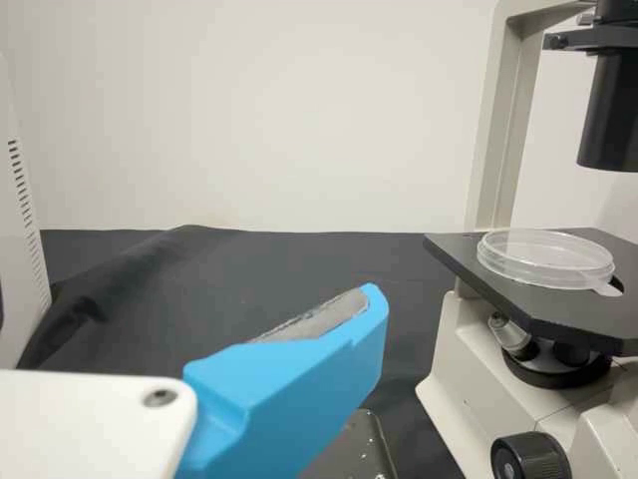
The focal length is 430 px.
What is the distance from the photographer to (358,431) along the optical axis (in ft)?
0.809

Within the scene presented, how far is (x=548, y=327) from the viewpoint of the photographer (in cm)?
25.2

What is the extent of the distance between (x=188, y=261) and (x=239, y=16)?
0.483 metres

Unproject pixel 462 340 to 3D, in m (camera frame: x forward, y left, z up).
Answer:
(0.401, -0.131, -0.094)

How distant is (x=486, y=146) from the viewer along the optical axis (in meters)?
0.424

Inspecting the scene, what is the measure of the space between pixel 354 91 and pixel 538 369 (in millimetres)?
697

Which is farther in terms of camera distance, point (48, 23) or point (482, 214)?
point (48, 23)

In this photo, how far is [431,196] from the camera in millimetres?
958

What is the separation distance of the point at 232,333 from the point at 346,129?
52.1 centimetres

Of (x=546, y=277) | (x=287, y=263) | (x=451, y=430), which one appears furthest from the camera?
(x=287, y=263)

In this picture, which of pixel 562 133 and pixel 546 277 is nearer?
pixel 546 277

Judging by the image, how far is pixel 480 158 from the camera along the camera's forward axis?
43.2 centimetres

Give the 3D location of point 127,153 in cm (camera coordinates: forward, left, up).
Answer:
(93.9, 41.3, 18.3)

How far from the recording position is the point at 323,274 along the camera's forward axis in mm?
762

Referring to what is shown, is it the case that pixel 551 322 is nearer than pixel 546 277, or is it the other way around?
pixel 551 322

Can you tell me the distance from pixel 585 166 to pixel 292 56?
27.30 inches

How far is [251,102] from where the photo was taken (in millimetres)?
900

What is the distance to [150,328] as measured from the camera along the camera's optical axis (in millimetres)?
576

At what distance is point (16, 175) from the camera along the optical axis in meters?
0.500

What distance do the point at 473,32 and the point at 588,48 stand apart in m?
0.663

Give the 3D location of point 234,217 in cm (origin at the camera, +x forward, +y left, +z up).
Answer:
(98.2, 19.2, 4.8)

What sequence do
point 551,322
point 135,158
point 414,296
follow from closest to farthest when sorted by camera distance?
point 551,322 → point 414,296 → point 135,158

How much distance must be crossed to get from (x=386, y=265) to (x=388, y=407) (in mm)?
379
